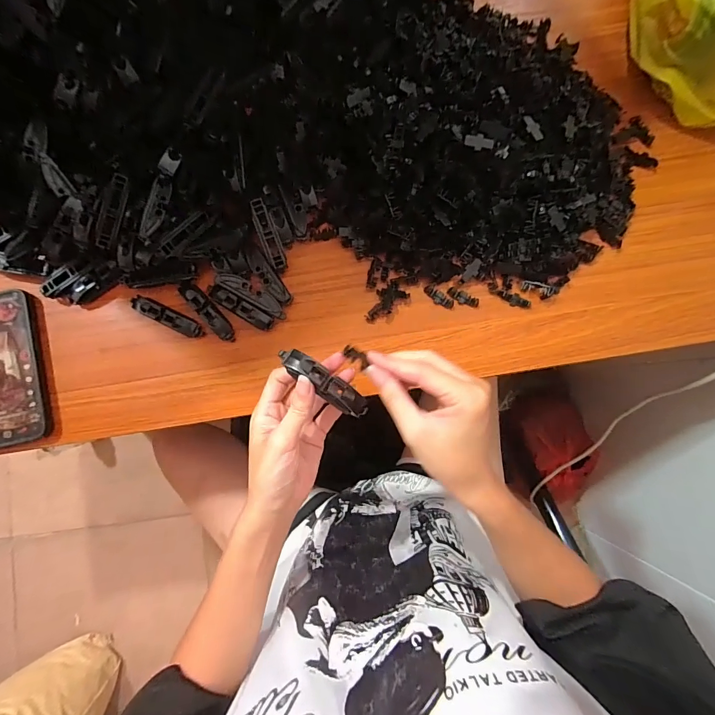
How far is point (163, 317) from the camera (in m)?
0.38
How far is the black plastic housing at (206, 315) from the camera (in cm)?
39.1
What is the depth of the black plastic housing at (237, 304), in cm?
39.1
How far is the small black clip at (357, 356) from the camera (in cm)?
27.0
